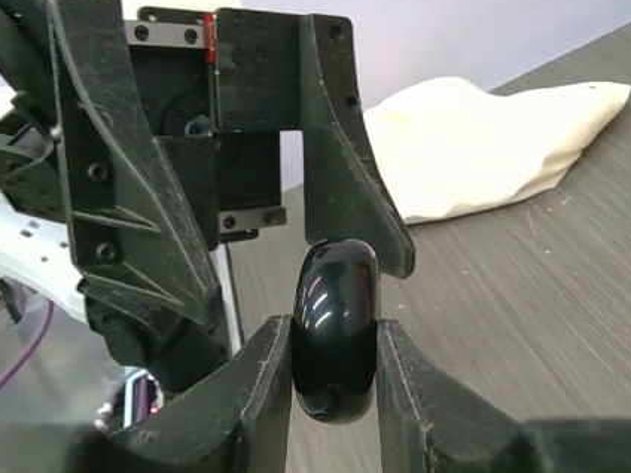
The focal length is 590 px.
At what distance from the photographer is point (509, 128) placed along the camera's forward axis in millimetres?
558

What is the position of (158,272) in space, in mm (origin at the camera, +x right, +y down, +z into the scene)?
(-53, 12, 199)

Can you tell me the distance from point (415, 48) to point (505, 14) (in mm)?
124

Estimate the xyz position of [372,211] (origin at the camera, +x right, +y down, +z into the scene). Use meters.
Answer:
(0.022, -0.009, 0.221)

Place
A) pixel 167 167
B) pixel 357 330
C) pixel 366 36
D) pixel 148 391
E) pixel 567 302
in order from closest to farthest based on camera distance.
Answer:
pixel 357 330, pixel 167 167, pixel 567 302, pixel 148 391, pixel 366 36

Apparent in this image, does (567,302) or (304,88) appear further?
(567,302)

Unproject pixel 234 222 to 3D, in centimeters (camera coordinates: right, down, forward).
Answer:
(-3.6, -0.6, 26.5)

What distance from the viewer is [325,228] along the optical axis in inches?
9.93

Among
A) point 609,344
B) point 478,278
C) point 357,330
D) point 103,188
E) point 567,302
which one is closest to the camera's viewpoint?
point 357,330

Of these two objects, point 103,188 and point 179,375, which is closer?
point 103,188

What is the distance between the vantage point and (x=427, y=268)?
0.542 meters

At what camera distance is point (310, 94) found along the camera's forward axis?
0.252 meters

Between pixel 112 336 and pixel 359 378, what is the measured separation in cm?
36.9

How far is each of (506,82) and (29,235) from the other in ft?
1.873

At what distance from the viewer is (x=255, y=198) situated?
0.276 meters

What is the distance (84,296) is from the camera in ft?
1.477

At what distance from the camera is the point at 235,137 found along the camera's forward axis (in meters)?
0.260

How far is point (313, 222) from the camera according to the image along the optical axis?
0.854 feet

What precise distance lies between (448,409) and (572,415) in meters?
0.350

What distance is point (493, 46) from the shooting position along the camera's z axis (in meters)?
0.768

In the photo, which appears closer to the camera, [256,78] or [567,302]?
[256,78]

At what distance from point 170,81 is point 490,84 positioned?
2.117 ft

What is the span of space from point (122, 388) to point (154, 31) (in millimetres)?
447
